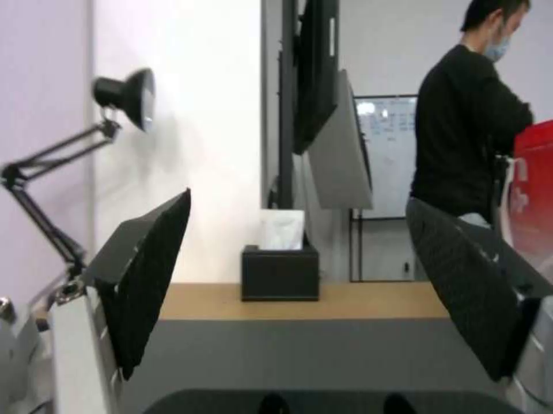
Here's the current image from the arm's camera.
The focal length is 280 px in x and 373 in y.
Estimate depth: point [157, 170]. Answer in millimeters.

Approximately 865 millimeters.

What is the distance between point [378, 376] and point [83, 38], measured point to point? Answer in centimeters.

Approximately 102.0 centimeters.

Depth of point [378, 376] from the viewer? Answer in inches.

Approximately 15.5 inches.

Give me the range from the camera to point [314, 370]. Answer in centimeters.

Approximately 41.2 centimeters.

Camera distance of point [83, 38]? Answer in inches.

Approximately 32.9 inches.

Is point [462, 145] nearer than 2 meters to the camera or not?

Yep.

